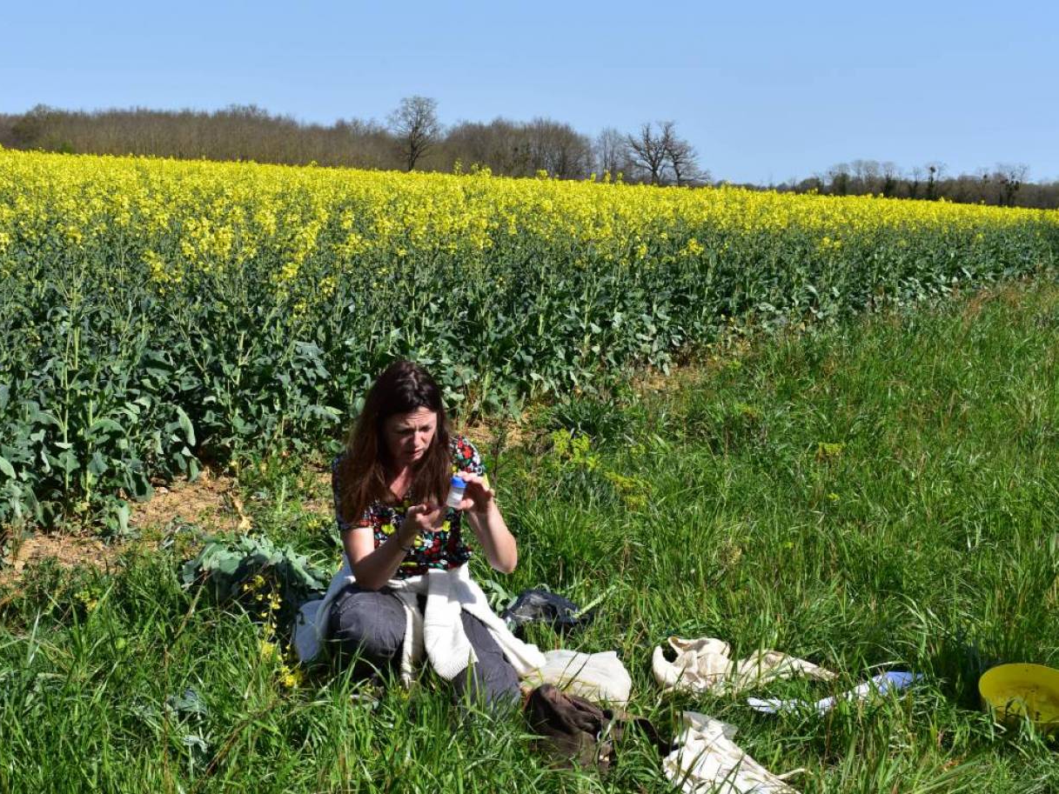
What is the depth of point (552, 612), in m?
3.96
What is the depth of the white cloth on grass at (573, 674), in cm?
344.5
